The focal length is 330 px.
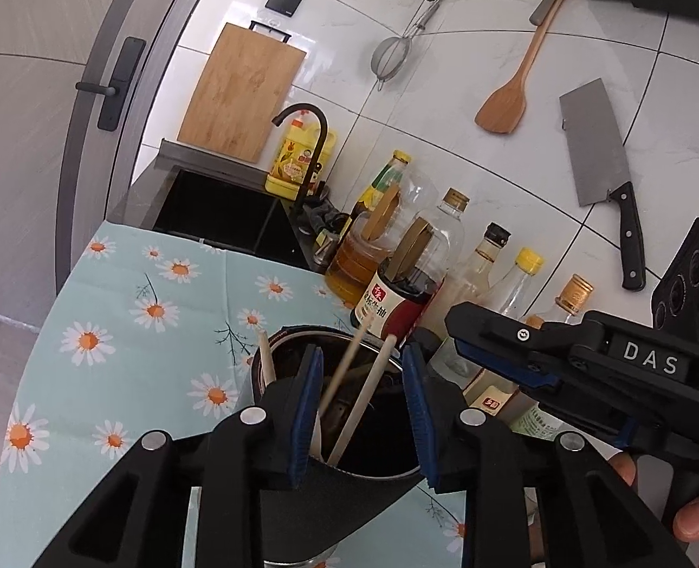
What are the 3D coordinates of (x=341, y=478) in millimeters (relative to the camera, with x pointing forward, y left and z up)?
(114, 4, -75)

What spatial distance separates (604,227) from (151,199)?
0.746 meters

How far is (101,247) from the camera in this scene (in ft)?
1.236

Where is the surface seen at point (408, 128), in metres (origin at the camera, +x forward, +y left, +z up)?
(0.701, -0.132, 0.357)

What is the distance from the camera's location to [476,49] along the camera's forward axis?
0.537 meters

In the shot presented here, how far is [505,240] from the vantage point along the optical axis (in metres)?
0.390

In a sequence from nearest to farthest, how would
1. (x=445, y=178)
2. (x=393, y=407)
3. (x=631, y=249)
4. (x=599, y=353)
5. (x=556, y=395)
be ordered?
(x=599, y=353)
(x=556, y=395)
(x=393, y=407)
(x=631, y=249)
(x=445, y=178)

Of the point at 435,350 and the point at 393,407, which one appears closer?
the point at 393,407

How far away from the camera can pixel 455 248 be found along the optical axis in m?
0.450

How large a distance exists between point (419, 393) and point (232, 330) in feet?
1.125

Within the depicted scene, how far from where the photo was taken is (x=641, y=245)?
0.256m

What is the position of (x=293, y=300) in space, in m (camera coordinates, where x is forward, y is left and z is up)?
(0.515, 0.087, -0.025)

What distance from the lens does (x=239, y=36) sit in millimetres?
676

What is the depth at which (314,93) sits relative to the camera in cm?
86.2

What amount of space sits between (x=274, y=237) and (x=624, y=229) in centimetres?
78.2

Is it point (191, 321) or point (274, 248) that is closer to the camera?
point (191, 321)

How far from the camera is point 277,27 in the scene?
2.319 feet

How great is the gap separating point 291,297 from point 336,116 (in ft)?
2.191

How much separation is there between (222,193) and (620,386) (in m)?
0.939

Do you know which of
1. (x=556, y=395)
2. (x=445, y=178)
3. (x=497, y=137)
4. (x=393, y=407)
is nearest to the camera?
(x=556, y=395)

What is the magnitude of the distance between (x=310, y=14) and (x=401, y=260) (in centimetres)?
78.3

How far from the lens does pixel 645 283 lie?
0.253 meters

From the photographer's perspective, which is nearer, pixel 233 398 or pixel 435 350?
pixel 233 398
